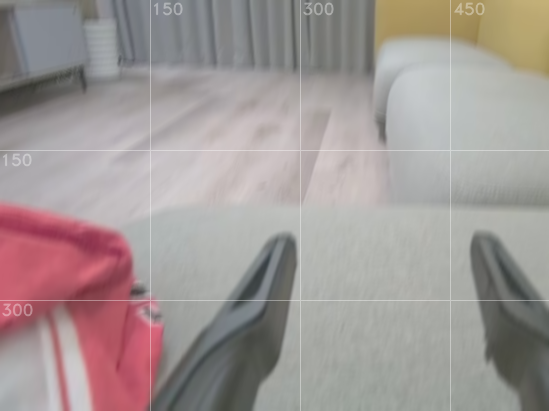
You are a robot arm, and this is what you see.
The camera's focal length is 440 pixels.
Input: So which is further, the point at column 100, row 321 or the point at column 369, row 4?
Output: the point at column 369, row 4
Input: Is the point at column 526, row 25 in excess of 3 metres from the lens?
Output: no
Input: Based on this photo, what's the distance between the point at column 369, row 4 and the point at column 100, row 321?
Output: 3.66 metres
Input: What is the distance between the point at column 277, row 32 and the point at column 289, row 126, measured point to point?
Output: 1.83 metres
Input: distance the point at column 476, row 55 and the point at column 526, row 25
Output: 0.25 metres
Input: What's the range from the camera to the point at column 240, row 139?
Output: 1.96 metres
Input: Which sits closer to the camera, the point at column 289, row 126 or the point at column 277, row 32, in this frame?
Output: the point at column 289, row 126
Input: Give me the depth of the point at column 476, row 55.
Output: 1.88 metres
